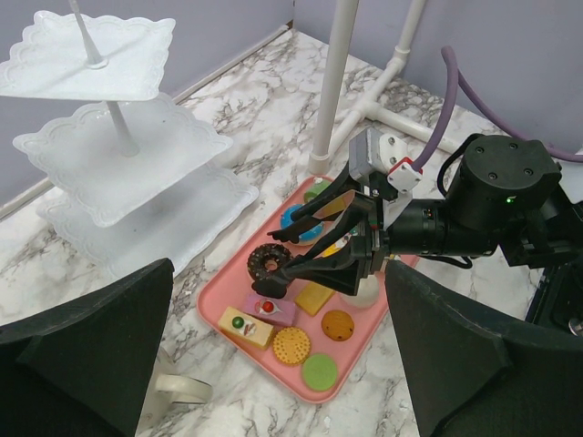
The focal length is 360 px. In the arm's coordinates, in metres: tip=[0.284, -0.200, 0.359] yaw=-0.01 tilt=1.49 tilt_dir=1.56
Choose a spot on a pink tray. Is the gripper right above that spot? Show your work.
Pink tray: at (228, 289)
Where the gripper would land: (278, 403)
Gap right in the picture ≈ -0.074 m
Gap up in the picture ≈ 0.143 m
Picture right, in the arm's axes = (cos(yaw), sin(yaw)) = (cos(-0.01), sin(-0.01)) = (1.000, -0.010)
Picture up, in the arm's axes = (-sin(yaw), cos(yaw)) = (0.010, 1.000)
Move = gap right × picture right + gap up × picture up = -0.074 × (1.000, -0.010) + 0.143 × (0.010, 1.000) = (-0.073, 0.144) m
New position = tip + move = (0.284, -0.200) + (-0.073, 0.144) = (0.211, -0.056) m
Distance to move = √((-0.073)² + 0.144²) = 0.161 m
Lined up (within 0.02 m)? 0.161 ≥ 0.02, so no
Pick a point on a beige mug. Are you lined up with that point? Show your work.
Beige mug: at (168, 389)
Where the gripper would land: (278, 403)
Gap right in the picture ≈ -0.107 m
Gap up in the picture ≈ -0.002 m
Picture right, in the arm's axes = (cos(yaw), sin(yaw)) = (cos(-0.01), sin(-0.01)) = (1.000, -0.010)
Picture up, in the arm's axes = (-sin(yaw), cos(yaw)) = (0.010, 1.000)
Move = gap right × picture right + gap up × picture up = -0.107 × (1.000, -0.010) + (-0.002) × (0.010, 1.000) = (-0.107, -0.001) m
New position = tip + move = (0.284, -0.200) + (-0.107, -0.001) = (0.177, -0.201) m
Distance to move = √((-0.107)² + (-0.001)²) = 0.107 m
Lined up (within 0.02 m)? 0.107 ≥ 0.02, so no
